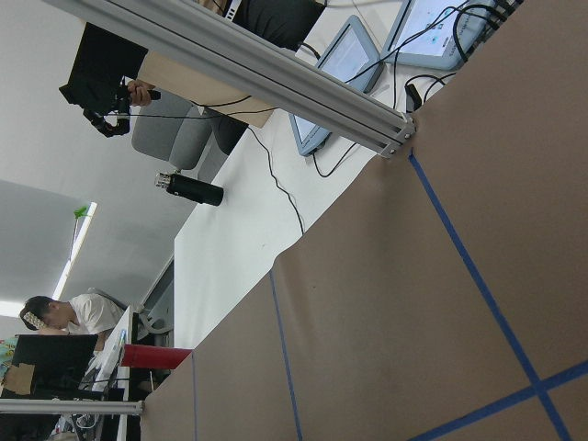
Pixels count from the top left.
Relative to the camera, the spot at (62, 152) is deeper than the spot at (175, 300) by 1.19 meters.
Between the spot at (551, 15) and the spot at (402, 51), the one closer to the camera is the spot at (551, 15).
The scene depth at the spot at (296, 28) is 1.32 meters.
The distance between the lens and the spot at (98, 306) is 2.55 meters.
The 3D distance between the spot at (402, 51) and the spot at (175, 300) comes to 1.22 meters.
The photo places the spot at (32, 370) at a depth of 1.88 meters.
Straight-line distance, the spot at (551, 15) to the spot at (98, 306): 2.65 meters.
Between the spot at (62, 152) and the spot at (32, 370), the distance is 1.50 meters.
